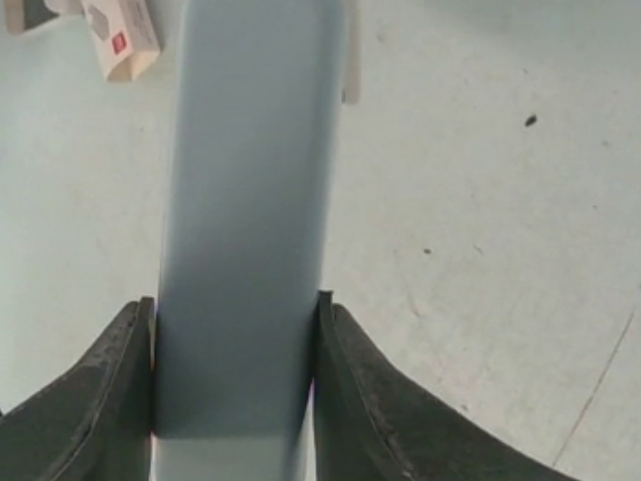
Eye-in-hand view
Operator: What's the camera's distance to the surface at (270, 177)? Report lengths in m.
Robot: 0.135 meters.
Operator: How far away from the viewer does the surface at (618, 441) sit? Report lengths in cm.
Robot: 23.8 centimeters.
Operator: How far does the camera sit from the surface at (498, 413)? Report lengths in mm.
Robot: 262 millimeters.
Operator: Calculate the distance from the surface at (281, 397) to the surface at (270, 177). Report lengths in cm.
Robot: 3.8 centimeters.
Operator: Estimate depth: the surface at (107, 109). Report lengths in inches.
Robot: 15.7 inches.
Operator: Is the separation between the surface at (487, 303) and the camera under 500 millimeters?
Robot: Yes.
